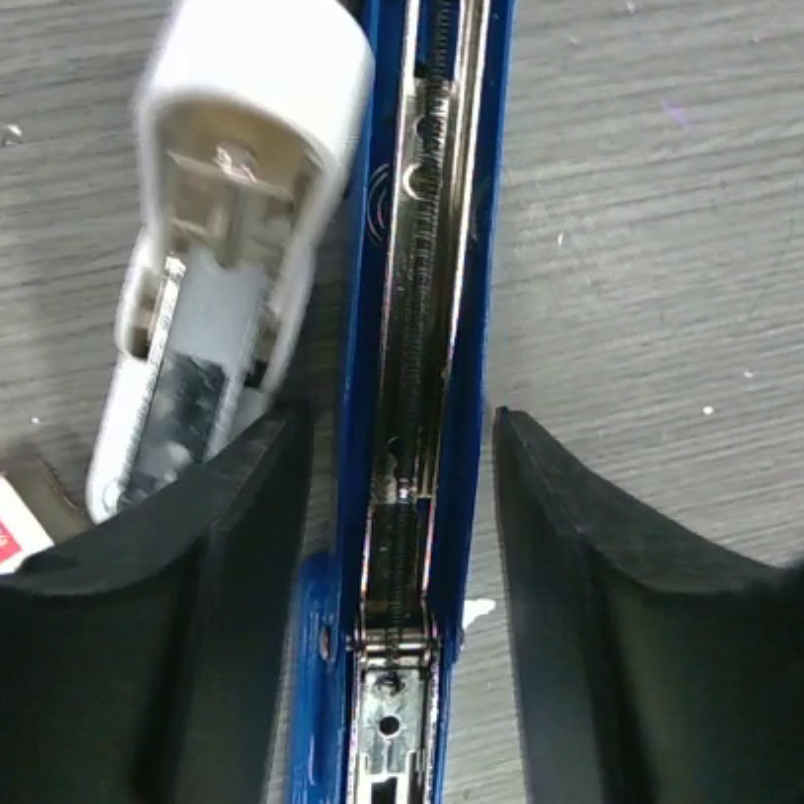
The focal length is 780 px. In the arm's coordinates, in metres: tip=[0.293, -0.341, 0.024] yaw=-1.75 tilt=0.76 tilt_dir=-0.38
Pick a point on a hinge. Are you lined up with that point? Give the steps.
Hinge: pixel (400, 429)
Spot straight below the gripper: (397, 421)
Gap right in the image ≈ -0.003 m
Gap up in the image ≈ 0.005 m
Image right, in the arm's axes = (cos(yaw), sin(yaw)) = (cos(-1.75), sin(-1.75)) = (-0.178, -0.984)
Image up, in the arm's axes = (-sin(yaw), cos(yaw)) = (0.984, -0.178)
Move = gap right × image right + gap up × image up = -0.003 × (-0.178, -0.984) + 0.005 × (0.984, -0.178) = (0.005, 0.002) m
Goal = tip + move = (0.293, -0.341) + (0.005, 0.002) = (0.298, -0.339) m
Distance to move = √(0.005² + 0.002²) = 0.005 m
Lined up (within 0.02 m)? 0.005 < 0.02, so yes
